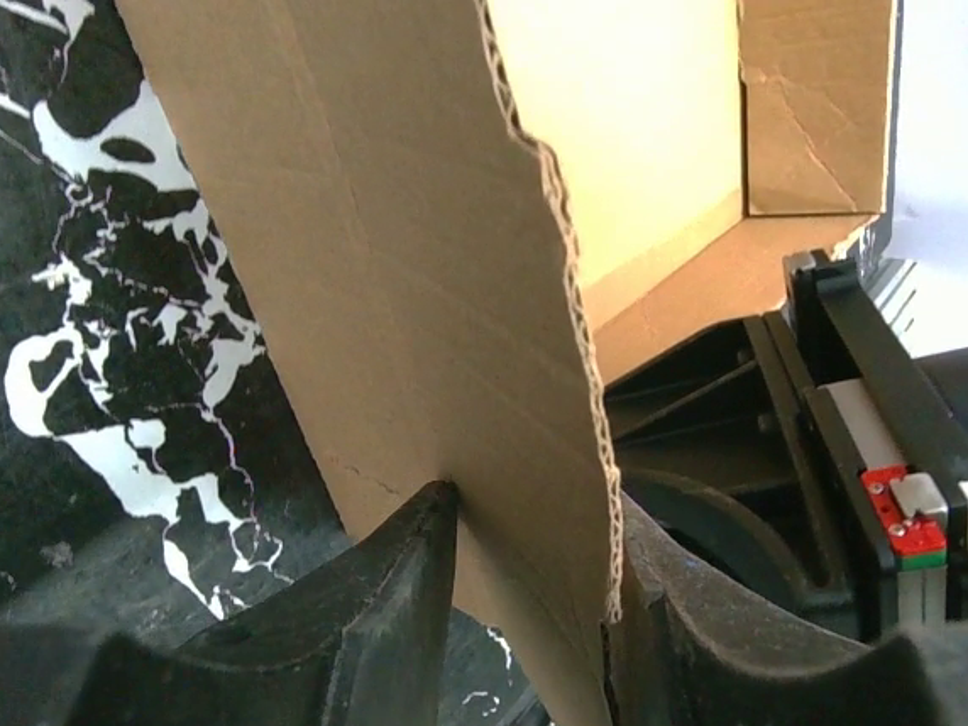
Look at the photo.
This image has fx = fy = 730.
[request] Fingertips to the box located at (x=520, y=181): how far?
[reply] approximately 8.2 centimetres
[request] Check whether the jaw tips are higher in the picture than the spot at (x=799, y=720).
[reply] yes
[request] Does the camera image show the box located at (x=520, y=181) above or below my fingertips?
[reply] above
